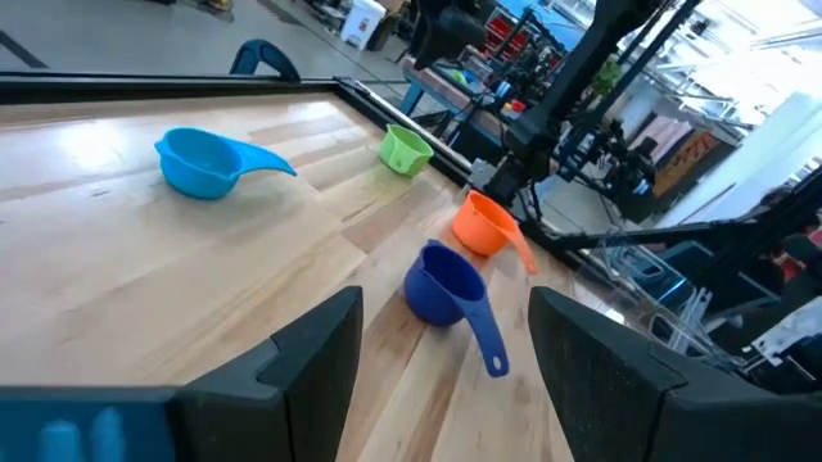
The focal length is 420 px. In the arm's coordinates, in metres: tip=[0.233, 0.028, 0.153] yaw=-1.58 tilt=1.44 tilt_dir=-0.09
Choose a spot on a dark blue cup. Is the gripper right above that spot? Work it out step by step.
Dark blue cup: at (432, 280)
Where the gripper would land: below the picture
Gap right in the picture ≈ 0.080 m
Gap up in the picture ≈ 0.222 m
Picture right, in the arm's axes = (cos(yaw), sin(yaw)) = (cos(-1.58), sin(-1.58)) = (-0.009, -1.000)
Picture up, in the arm's axes = (-sin(yaw), cos(yaw)) = (1.000, -0.009)
Move = gap right * picture right + gap up * picture up = 0.080 * (-0.009, -1.000) + 0.222 * (1.000, -0.009) = (0.221, -0.082) m
Target = tip + move = (0.233, 0.028) + (0.221, -0.082) = (0.454, -0.054) m
Length of the move = sqrt(0.221^2 + (-0.082)^2) = 0.236 m
Lined up (within 0.02 m)? 0.236 >= 0.02, so no
